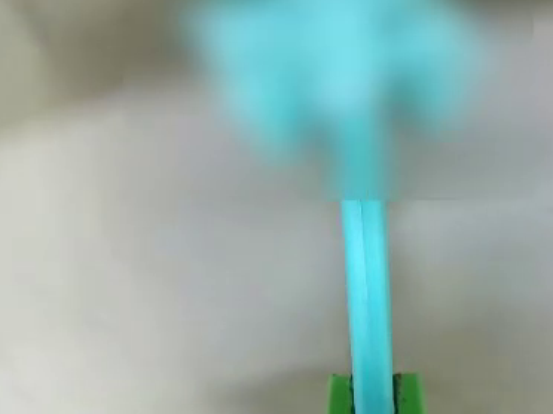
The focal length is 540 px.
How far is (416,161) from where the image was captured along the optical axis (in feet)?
0.57

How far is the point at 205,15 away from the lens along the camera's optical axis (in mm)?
188

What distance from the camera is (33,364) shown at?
209 millimetres

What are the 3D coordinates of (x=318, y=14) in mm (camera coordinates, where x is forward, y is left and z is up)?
(130, -10, 49)

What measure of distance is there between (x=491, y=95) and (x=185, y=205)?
113 mm

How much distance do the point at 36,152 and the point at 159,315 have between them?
3.32 inches

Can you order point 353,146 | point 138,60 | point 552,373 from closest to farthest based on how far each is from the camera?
point 353,146 → point 552,373 → point 138,60

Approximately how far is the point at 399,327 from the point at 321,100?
0.09 metres

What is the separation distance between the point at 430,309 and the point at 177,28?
13.6cm

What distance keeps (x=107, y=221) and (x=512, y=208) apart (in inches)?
5.76

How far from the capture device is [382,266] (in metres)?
0.12

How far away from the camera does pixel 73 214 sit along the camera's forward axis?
7.92 inches

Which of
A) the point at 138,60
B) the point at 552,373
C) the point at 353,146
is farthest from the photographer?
the point at 138,60

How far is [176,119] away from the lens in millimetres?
191

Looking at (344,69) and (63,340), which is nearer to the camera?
(344,69)

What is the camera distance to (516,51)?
165mm

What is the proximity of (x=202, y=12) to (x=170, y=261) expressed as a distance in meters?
0.09

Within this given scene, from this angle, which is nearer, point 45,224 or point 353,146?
point 353,146

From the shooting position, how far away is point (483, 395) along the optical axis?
0.17 m

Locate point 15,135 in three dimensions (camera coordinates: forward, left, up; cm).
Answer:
(20.7, 11.0, 3.1)

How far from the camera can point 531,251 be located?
166 millimetres

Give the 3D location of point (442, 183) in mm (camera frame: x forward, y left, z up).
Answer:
(172, -55, 8)

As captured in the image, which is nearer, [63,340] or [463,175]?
[463,175]
